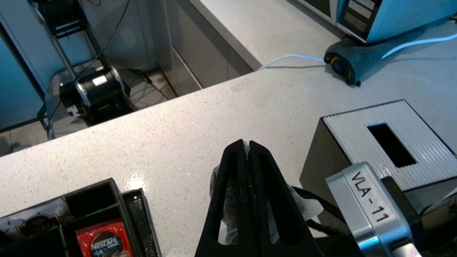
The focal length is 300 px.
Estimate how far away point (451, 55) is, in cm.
71.3
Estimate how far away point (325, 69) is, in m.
0.685
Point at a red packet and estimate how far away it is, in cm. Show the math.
Position in the image: (103, 240)
Endpoints: (82, 254), (128, 238)
Size in pixels = √((128 − 82)² + (254 − 238)²) = 49 px
Real size ≈ 6.4 cm
Distance = focal length × real size / size in pixels = 300 × 6.4 / 49 = 39.2 cm
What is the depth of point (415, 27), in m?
0.728
